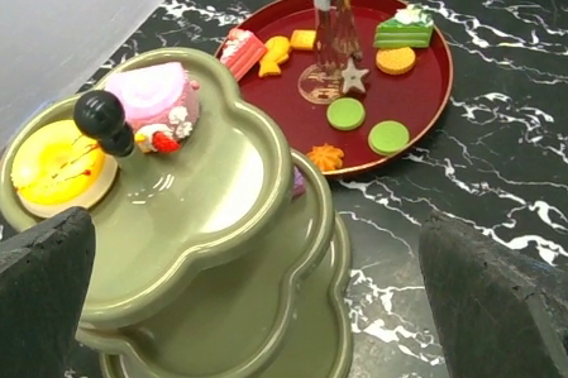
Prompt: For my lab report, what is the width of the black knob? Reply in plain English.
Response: roughly 0.025 m

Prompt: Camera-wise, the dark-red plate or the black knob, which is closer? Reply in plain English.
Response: Should be the black knob.

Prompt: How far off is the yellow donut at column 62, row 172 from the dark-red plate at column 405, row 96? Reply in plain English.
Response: 0.438 m

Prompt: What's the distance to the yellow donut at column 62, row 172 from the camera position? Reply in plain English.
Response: Depth: 0.346 m.

